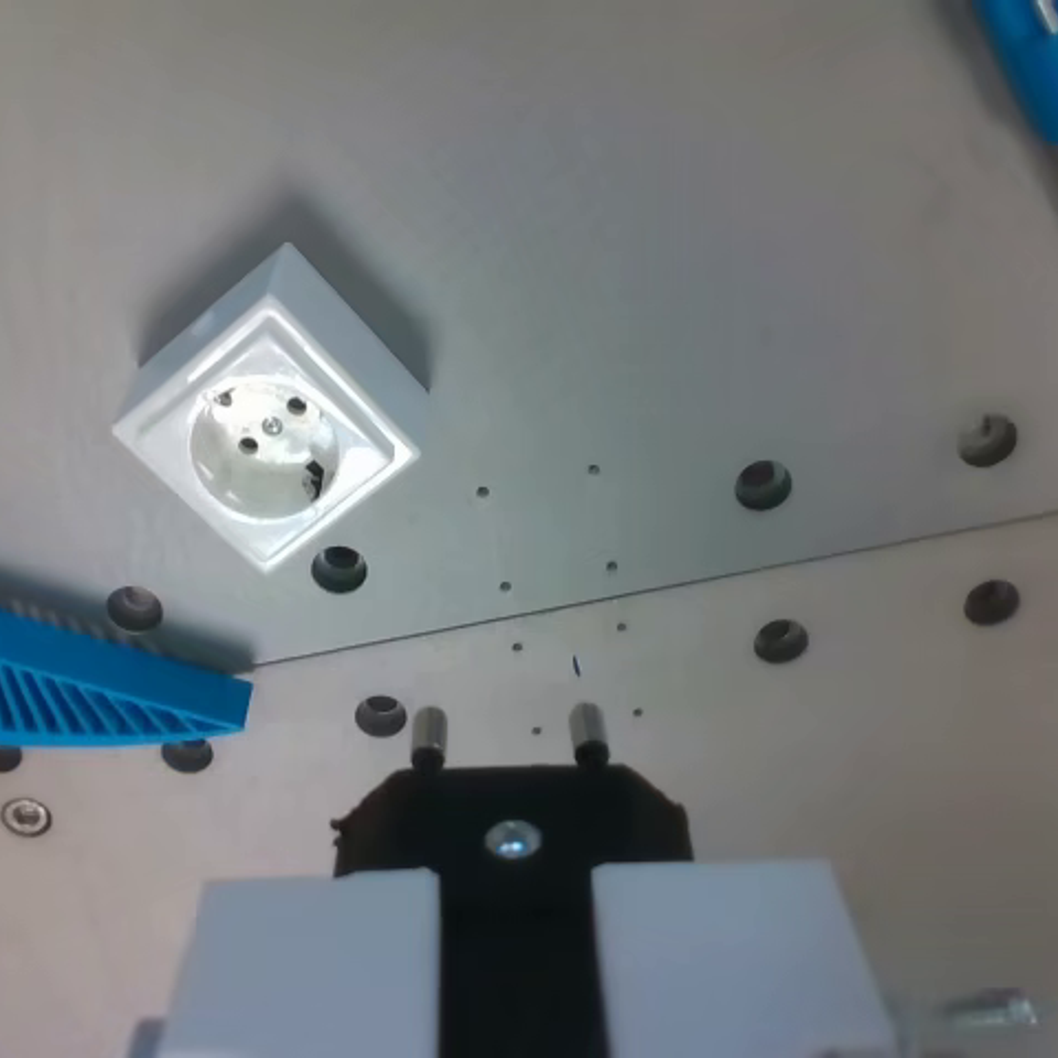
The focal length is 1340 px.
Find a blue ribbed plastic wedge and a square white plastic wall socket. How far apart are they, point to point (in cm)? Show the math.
Blue ribbed plastic wedge: pixel (54, 684), depth ≈ 42.4 cm
Square white plastic wall socket: pixel (274, 413), depth ≈ 37.6 cm
Difference in the image plane ≈ 11.0 cm
Depth difference = 42.4 − 37.6 = 4.8 cm
Distance = √(difference in the image plane² + depth difference²) = √(11.0² + 4.8²) = 12.0 cm
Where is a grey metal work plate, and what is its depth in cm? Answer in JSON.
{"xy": [671, 243], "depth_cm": 38.8}
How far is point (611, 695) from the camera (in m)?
0.469
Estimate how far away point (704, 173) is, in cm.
37.8
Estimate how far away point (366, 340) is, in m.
0.389
